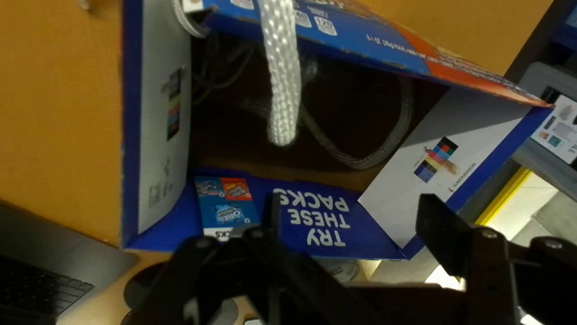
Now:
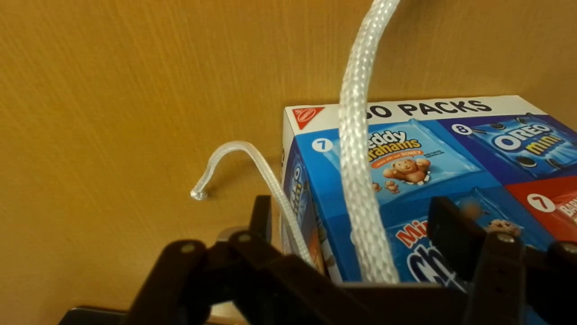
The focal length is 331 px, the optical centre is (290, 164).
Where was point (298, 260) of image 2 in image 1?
on the gripper
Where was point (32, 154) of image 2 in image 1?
out of view
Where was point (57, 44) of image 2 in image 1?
out of view
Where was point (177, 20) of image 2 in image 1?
out of view
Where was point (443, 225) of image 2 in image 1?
on the gripper
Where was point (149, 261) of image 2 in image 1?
[23, 115]
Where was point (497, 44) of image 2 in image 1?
out of view
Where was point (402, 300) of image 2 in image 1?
on the gripper
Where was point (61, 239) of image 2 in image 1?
out of view
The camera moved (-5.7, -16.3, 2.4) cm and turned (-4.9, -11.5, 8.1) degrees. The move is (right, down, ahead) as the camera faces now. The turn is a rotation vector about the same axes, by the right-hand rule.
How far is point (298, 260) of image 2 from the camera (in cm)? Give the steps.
In image 1: it moves with the camera, so can't triangulate
Estimated depth ≈ 9.8 cm
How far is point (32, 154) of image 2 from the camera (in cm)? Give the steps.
In image 1: out of view, so can't triangulate
Estimated depth ≈ 26.7 cm
